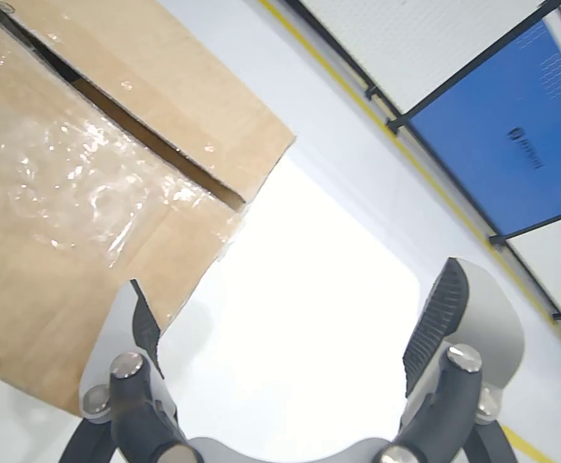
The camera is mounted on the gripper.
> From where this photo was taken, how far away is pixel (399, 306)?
~0.52 m
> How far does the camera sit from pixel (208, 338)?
~0.33 m
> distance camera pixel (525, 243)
~2.57 m
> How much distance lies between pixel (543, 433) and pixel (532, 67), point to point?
~2.55 m
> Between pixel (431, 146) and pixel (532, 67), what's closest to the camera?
Pixel (532, 67)
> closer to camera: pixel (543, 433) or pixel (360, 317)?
Pixel (360, 317)
